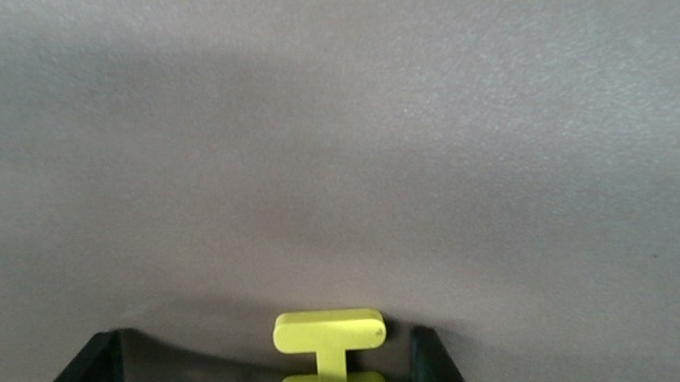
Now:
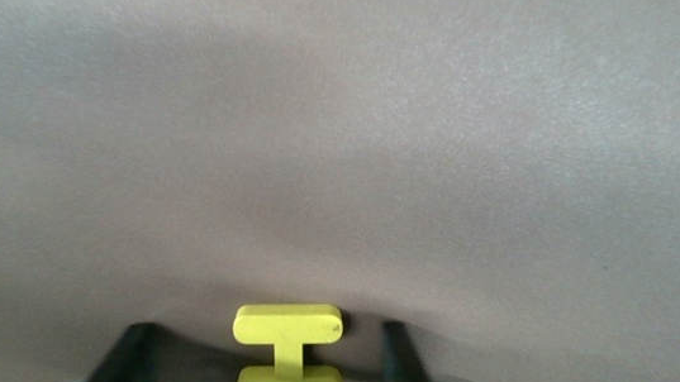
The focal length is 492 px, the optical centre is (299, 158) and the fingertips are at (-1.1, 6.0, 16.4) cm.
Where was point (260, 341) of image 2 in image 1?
[301, 350]
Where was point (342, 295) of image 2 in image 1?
[383, 298]
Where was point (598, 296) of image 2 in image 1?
[648, 286]
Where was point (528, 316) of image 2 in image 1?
[576, 310]
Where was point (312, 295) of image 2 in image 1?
[351, 299]
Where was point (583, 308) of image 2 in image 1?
[633, 298]
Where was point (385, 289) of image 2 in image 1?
[426, 289]
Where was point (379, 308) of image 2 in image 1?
[421, 309]
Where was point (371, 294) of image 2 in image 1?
[412, 295]
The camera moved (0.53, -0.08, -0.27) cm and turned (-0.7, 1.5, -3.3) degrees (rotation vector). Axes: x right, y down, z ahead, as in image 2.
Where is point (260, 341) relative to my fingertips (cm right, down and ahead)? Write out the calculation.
In image 1: (301, 350)
Lens distortion: small
Corrected for the turn = (301, 350) rotated by (0.7, -1.5, 3.3) degrees = (277, 343)
Parallax in x = 277 - 260 = 17 px
Pixels from centre = 277 - 299 = -22 px
Depth = (focal length * move right - pixels from centre * move ahead) / parallax = (492 * 0.53 - (-22) * (-0.27)) / 17 = (260.76 - 5.94) / 17 = 254.82 / 17 = 15.0 cm
Right of the camera = (x - centre x) * depth / focal length = (260 - 299) * 15.0 / 492 = -1.2 cm
Down from the camera = (y - centre y) * depth / focal length = (341 - 158) * 15.0 / 492 = 5.6 cm
From the fingertips = (right, down, depth) - fingertips = (-1.2, 5.6, 15.0) - (-1.1, 6.0, 16.4) = (-0.1, -0.4, -1.4) cm
If I closed now, would that point be between the fingertips? yes
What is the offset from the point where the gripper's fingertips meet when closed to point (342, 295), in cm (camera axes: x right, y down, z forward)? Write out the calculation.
In image 1: (383, 298)
Lens distortion: small
Corrected for the turn = (383, 298) rotated by (0.7, -1.5, 3.3) degrees = (362, 295)
Parallax in x = 362 - 342 = 20 px
Pixels from centre = 362 - 299 = 63 px
Depth = (focal length * move right - pixels from centre * move ahead) / parallax = (492 * 0.53 - 63 * (-0.27)) / 20 = (260.76 - (-17.01)) / 20 = 277.77 / 20 = 13.9 cm
Right of the camera = (x - centre x) * depth / focal length = (342 - 299) * 13.9 / 492 = 1.2 cm
Down from the camera = (y - centre y) * depth / focal length = (295 - 158) * 13.9 / 492 = 3.9 cm
From the fingertips = (right, down, depth) - fingertips = (1.2, 3.9, 13.9) - (-1.1, 6.0, 16.4) = (2.3, -2.1, -2.5) cm
If I closed now, would that point be between the fingertips? no
